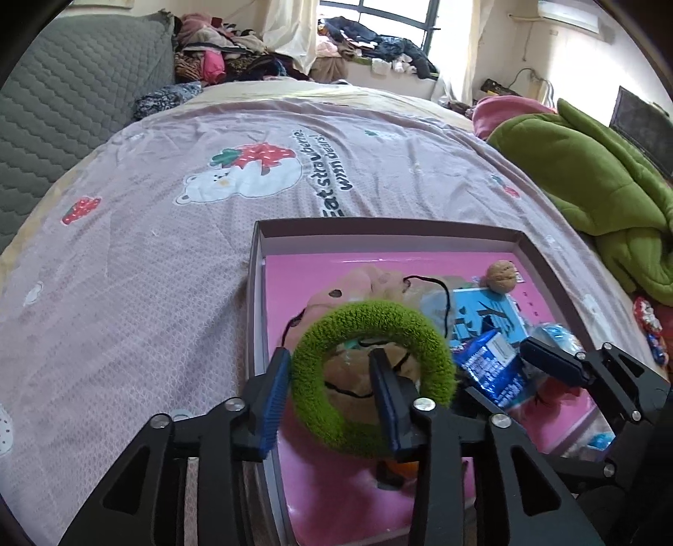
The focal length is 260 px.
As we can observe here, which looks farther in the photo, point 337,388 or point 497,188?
point 497,188

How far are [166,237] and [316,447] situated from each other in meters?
0.213

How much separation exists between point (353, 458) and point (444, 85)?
304.4 cm

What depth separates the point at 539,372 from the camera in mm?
141

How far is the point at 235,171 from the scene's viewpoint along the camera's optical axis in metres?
0.285

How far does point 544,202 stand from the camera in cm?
37.3

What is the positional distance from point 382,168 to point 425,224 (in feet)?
0.529

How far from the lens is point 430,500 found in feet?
0.131

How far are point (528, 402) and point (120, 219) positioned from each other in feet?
1.420

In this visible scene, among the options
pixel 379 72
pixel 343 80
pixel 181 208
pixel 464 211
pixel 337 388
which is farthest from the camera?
pixel 379 72

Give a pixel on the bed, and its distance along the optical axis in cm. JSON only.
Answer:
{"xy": [147, 252], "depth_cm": 18.9}

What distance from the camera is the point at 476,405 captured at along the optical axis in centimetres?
11.6

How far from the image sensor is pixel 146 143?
1.118 ft

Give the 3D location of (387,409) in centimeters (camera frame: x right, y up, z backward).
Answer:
(1.8, -4.0, -7.7)

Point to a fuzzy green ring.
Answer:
[309, 378]

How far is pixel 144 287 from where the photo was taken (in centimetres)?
16.7

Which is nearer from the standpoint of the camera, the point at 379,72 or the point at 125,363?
the point at 125,363

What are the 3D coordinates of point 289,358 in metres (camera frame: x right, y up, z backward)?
(-0.019, -0.032, -0.114)

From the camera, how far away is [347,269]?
0.210 metres
